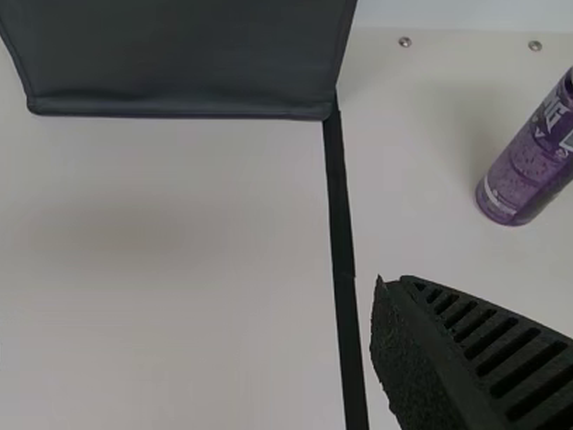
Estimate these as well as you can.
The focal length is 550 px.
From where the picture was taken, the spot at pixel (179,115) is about 538 millimetres away.
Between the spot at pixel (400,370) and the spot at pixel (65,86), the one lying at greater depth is the spot at pixel (65,86).
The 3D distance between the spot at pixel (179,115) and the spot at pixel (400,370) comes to 472 millimetres.
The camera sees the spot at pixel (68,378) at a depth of 406 millimetres.
